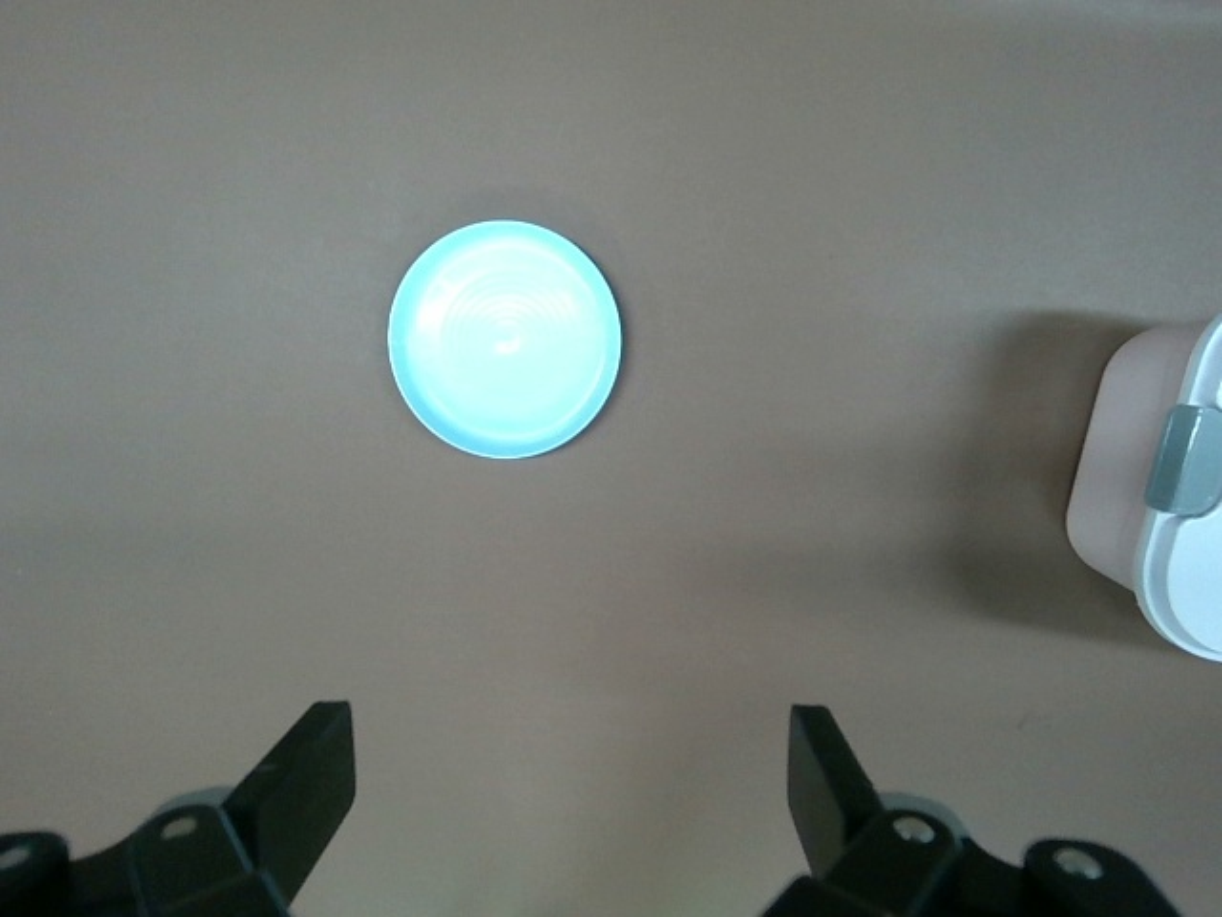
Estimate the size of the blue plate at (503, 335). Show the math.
Real size ~ 18.4 cm
Opposite edges: (505, 222), (505, 457)
Size in the image = 457 - 222 = 235 px
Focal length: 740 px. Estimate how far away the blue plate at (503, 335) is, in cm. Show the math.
Depth = focal length * real size / size in the image = 740 * 18.4 / 235 = 57.9 cm
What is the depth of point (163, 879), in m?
0.093
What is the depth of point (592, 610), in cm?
62.8
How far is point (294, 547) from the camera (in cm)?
63.2
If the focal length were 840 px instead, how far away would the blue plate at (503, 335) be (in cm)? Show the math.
Depth = focal length * real size / size in the image = 840 * 18.4 / 235 = 65.8 cm
